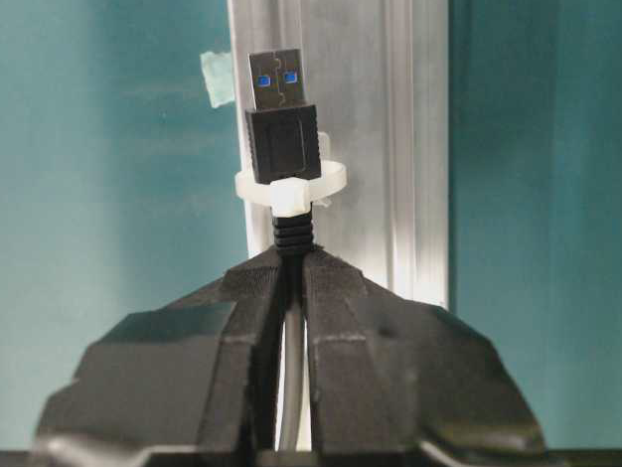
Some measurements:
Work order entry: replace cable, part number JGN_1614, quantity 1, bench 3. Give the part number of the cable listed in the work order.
The cable's part number is JGN_1614.

Estimate depth: the silver rail at (409,145). I need it in inches. Tell me briefly.
Somewhere near 7.3 inches.

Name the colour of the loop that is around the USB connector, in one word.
White

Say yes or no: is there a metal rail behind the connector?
Yes, there is.

In this picture, how far from the camera is the point at (77,99)? I need it in inches. Tell me briefly.
That's 7.9 inches.

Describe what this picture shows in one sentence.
A black USB connector on a cable, with a white plastic loop around it, sits between two dark gripper fingers in front of a silver metal rail and a teal surface.

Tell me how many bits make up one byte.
Eight bits

